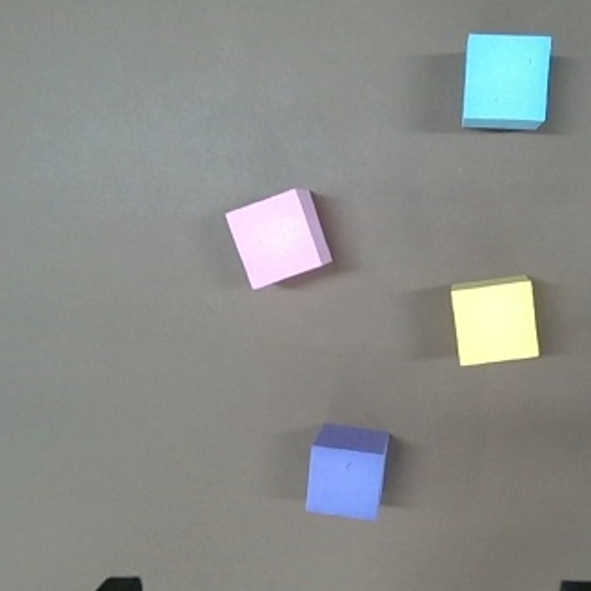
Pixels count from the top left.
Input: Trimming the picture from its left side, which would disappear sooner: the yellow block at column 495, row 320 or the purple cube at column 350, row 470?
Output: the purple cube
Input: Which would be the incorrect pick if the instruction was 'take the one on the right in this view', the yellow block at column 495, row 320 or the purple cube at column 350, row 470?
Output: the purple cube
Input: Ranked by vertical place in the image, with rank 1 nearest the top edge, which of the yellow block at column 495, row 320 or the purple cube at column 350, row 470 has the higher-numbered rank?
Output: the purple cube
